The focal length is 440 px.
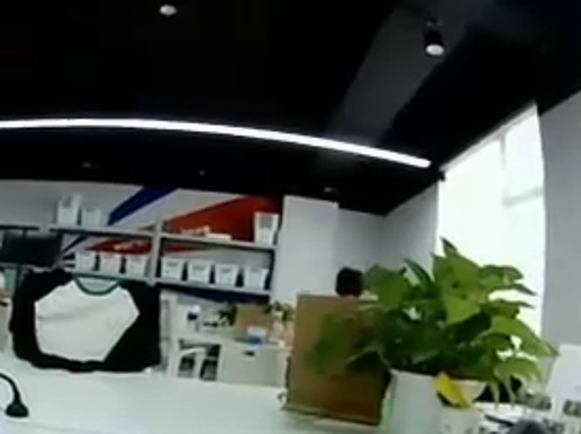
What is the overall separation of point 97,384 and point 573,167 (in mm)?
2777

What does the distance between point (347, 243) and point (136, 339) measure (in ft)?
15.225

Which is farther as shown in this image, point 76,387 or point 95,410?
point 76,387

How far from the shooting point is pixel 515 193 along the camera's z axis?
3.112m

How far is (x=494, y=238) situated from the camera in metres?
3.316

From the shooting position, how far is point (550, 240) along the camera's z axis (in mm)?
2522

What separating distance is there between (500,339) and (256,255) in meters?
4.806

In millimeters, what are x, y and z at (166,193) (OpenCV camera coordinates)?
(-1589, -346, 5576)

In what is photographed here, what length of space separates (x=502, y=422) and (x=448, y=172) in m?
3.689

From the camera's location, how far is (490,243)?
132.91 inches

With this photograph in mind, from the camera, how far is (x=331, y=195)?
5.797 m

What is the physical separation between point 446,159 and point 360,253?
188.3 cm

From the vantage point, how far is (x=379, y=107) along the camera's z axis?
3644mm

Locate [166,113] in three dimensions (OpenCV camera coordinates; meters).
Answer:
(-1.181, -1.064, 4.180)

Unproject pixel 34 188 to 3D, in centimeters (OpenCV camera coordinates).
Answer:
(-340.8, -54.4, 528.1)

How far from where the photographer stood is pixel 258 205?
18.516ft

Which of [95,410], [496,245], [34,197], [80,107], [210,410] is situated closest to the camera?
[95,410]

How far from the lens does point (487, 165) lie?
11.710 feet

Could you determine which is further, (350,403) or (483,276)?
(350,403)

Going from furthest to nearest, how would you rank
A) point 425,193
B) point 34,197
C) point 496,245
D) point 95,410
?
point 34,197, point 425,193, point 496,245, point 95,410

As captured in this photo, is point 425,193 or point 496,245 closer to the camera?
point 496,245

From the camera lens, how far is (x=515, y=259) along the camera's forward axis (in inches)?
117.29

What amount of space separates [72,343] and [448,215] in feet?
12.579
